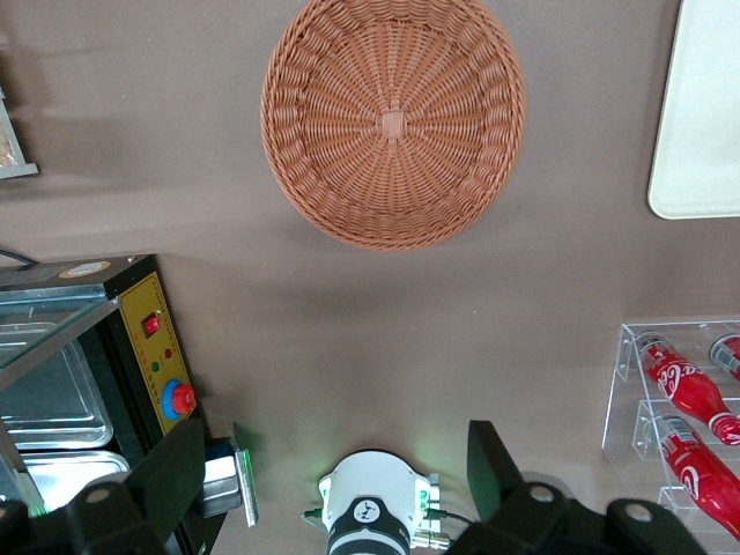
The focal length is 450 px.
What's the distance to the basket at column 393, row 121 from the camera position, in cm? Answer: approximately 53.9 centimeters
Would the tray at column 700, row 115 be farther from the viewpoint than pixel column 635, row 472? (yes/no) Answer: no
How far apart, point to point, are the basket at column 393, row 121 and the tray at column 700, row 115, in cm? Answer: approximately 35.7 centimeters
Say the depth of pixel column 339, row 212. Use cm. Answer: approximately 56.3 centimeters
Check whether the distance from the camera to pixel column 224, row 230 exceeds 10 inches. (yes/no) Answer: yes
